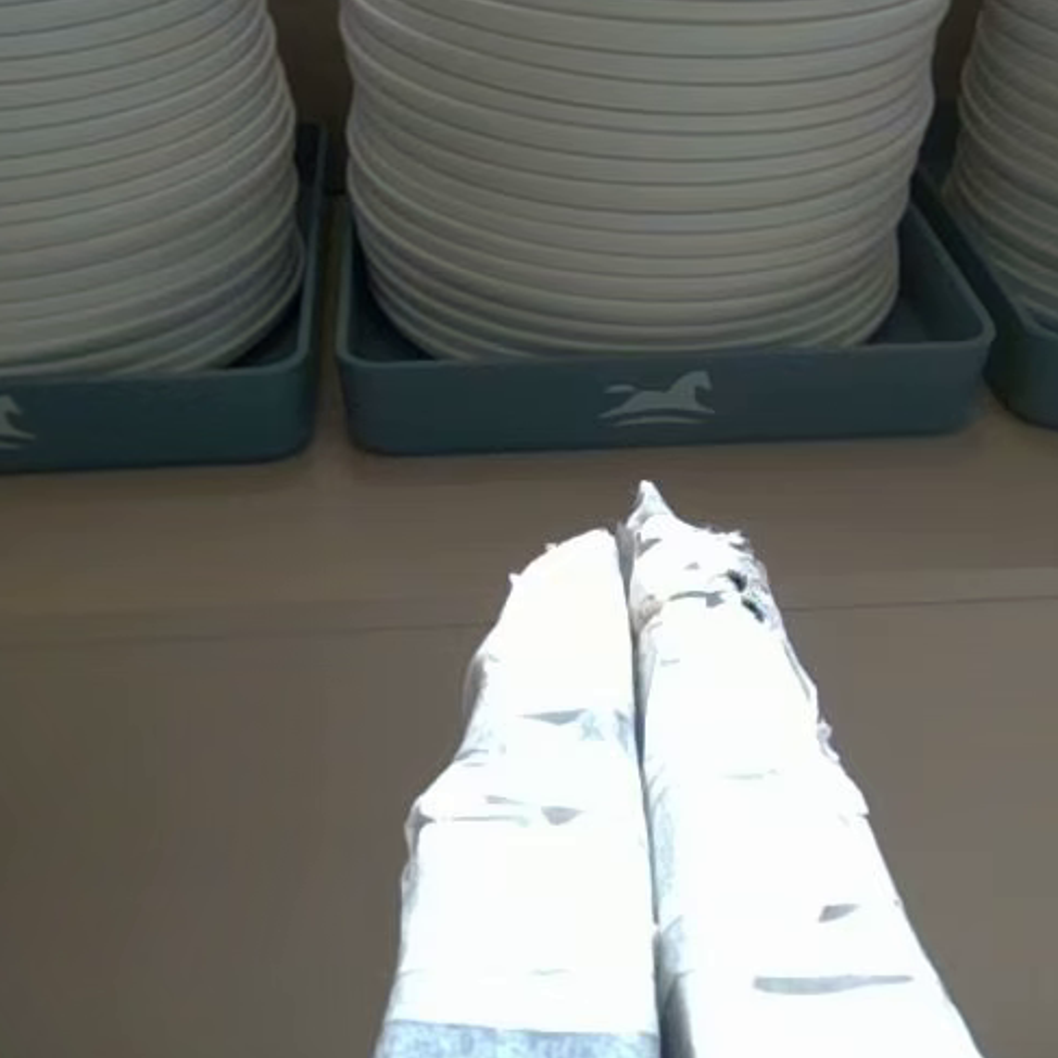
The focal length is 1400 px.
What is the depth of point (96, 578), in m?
0.494
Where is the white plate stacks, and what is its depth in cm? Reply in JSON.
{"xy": [637, 96], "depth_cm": 46.7}
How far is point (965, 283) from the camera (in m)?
0.586
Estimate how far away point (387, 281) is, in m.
0.572
